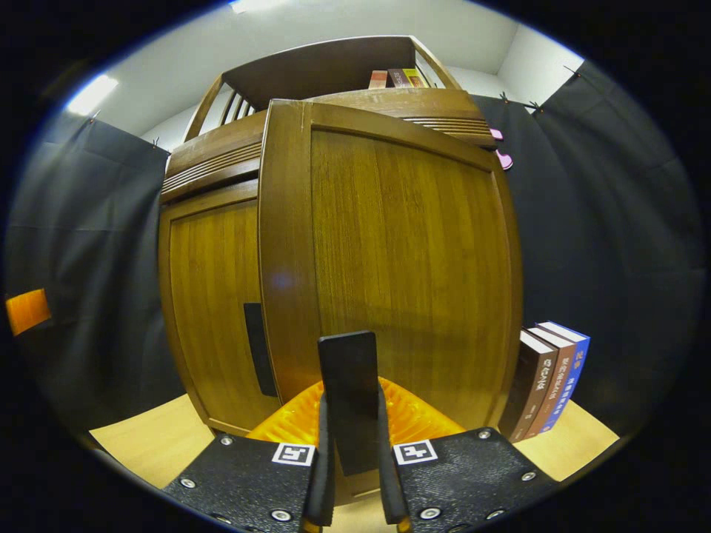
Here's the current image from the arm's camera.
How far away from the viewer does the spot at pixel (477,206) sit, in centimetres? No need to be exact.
22
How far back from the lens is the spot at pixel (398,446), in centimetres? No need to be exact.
6
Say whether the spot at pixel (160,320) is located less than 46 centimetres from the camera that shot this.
no
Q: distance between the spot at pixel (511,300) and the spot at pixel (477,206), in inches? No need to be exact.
5
